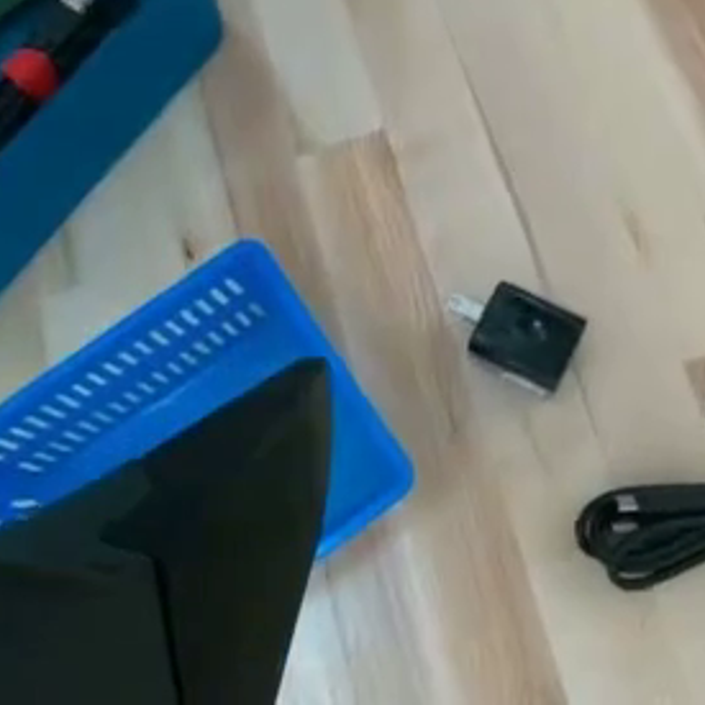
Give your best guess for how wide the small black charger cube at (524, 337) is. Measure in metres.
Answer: 0.031 m
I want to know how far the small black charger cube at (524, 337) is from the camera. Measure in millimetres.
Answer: 321 mm
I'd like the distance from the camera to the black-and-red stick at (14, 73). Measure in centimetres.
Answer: 38.3 cm
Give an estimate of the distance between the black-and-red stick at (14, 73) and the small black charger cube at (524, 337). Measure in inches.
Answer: 10.5 in
